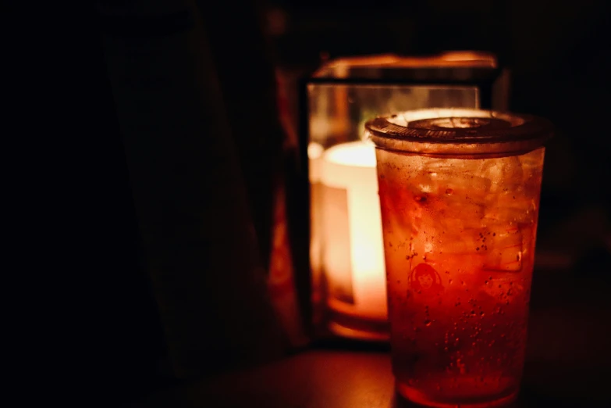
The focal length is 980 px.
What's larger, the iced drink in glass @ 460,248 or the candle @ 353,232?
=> bigger is the iced drink in glass
